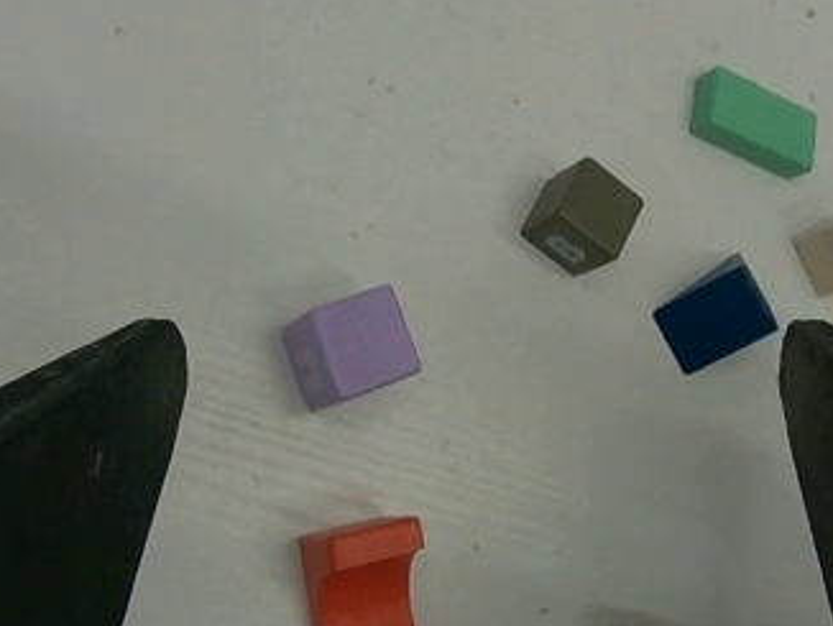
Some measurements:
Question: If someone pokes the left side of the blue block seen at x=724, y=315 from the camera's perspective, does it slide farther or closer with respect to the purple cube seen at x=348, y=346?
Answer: farther

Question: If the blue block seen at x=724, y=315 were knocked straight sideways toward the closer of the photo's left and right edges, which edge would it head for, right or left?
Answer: right

